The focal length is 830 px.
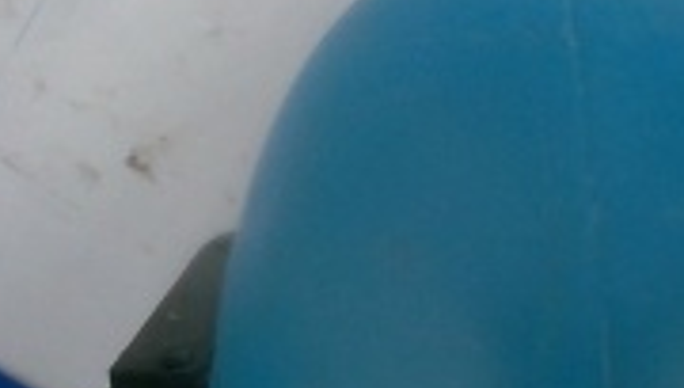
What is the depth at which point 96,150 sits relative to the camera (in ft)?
0.73

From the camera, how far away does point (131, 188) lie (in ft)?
0.74

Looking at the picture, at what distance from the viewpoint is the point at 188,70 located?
0.706 ft

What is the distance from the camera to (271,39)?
0.692 feet

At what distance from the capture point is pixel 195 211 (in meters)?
0.23

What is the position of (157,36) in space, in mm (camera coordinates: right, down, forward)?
(-45, -39, 213)

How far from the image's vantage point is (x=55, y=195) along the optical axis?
0.23 metres

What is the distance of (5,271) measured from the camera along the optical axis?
0.23 metres

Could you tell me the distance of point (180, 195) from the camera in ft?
0.74

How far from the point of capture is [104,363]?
0.24m
